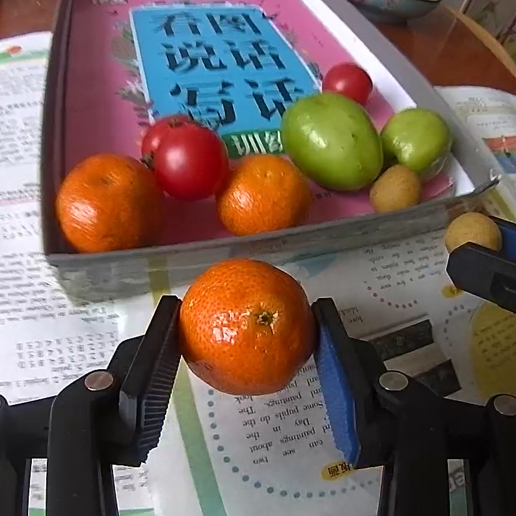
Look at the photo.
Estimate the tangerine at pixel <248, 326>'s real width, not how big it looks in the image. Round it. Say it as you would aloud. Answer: Four centimetres
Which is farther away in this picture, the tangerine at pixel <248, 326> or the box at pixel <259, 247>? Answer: The box
